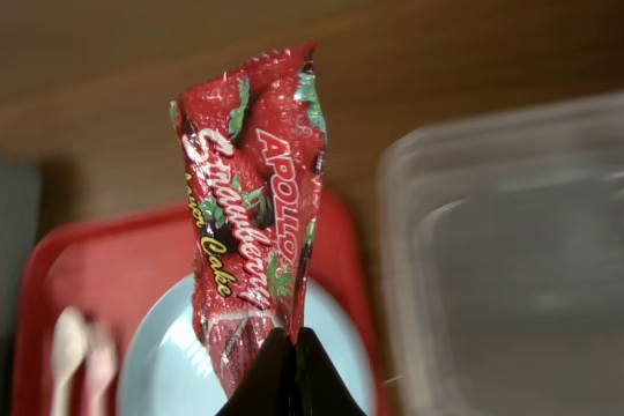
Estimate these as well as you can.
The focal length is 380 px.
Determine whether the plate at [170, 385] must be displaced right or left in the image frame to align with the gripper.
Right
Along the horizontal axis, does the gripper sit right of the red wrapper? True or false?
True
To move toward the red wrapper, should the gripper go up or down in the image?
Up
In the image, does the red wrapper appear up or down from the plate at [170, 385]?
Up
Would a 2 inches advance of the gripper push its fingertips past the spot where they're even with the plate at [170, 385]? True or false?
False
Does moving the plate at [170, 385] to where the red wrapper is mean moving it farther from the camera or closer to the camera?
Closer
